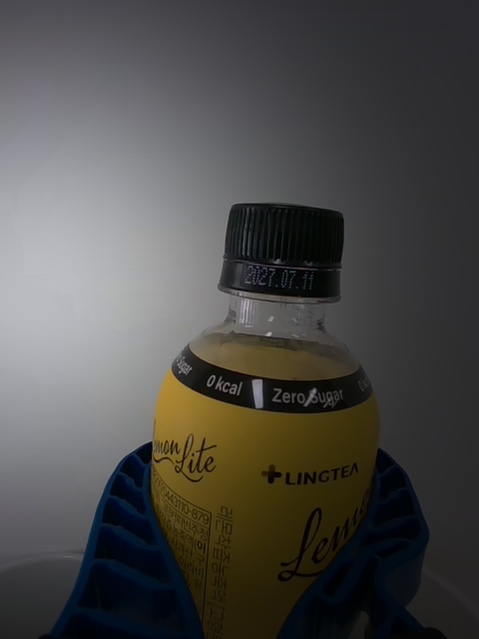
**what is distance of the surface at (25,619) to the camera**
About 0.312 m.

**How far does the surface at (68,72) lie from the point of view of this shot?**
About 0.269 m.

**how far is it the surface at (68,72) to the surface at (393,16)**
About 0.222 m.

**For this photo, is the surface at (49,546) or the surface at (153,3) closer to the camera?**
The surface at (153,3).

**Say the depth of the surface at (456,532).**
About 0.301 m.

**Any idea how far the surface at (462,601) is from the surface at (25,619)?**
About 0.325 m.

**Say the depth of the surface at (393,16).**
About 0.255 m.

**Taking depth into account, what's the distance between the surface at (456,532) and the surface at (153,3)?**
About 0.444 m.

